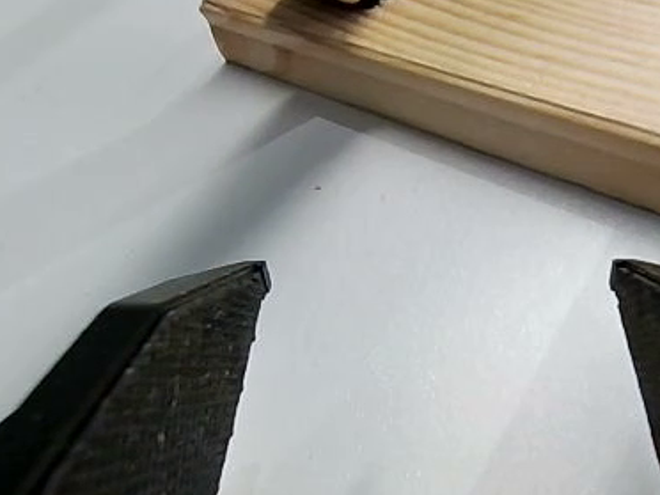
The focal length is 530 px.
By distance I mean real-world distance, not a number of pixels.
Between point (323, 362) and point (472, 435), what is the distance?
0.045 m

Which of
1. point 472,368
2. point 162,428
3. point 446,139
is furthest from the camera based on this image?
point 446,139

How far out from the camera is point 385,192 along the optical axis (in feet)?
0.570

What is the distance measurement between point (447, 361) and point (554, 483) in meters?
0.038

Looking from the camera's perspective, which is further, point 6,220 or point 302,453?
point 6,220

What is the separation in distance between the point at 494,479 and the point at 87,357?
92 millimetres

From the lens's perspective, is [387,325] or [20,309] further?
[20,309]

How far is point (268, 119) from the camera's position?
211 millimetres

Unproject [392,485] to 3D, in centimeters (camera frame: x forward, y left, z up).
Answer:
(12.7, -1.5, -5.6)

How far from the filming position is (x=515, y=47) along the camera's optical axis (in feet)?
0.502

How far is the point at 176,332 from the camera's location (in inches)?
2.89

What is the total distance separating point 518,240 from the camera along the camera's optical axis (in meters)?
0.148

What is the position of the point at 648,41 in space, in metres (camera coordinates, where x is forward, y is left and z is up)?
(0.139, -0.090, 0.058)

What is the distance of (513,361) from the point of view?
131 millimetres

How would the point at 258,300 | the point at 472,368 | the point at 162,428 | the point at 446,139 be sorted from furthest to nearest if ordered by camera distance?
the point at 446,139 > the point at 472,368 > the point at 258,300 > the point at 162,428

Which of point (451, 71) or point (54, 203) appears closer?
point (451, 71)

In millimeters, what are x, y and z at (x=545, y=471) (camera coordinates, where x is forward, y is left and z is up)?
(116, -48, -51)

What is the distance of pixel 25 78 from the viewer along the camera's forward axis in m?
0.275

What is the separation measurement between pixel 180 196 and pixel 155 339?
14.0 cm

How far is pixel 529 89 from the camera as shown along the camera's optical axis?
0.468ft

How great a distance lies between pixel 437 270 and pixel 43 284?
5.27 inches

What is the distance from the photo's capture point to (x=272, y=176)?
0.636ft
